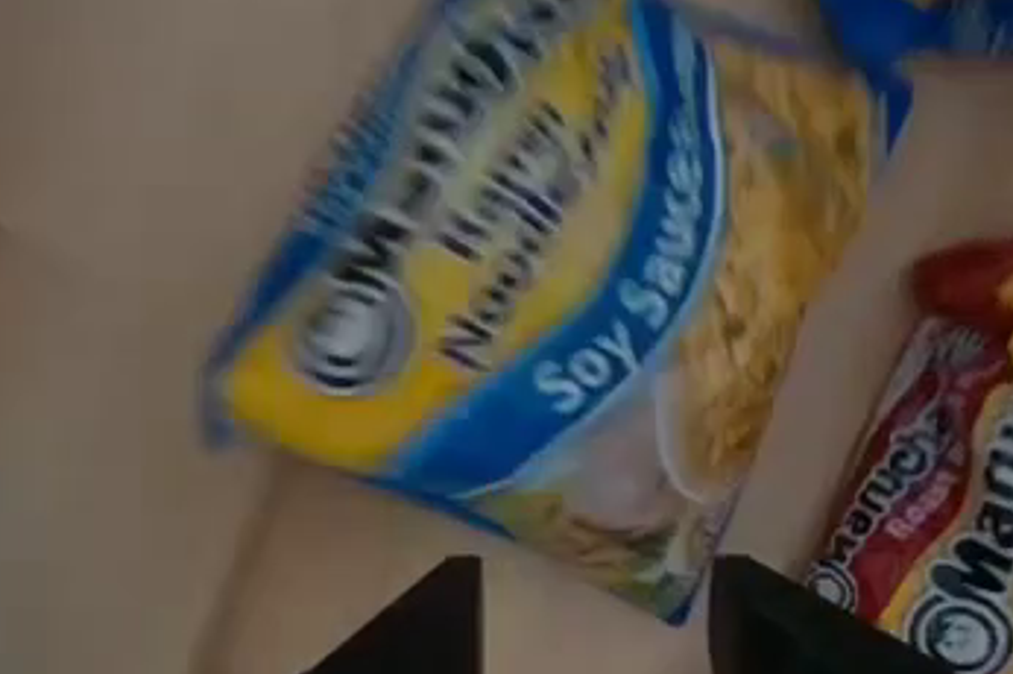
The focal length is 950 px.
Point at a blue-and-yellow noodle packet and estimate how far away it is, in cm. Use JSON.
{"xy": [510, 338], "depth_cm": 16.9}
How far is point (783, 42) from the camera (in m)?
0.220
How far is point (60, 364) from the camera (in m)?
0.193
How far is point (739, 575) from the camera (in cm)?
9.5
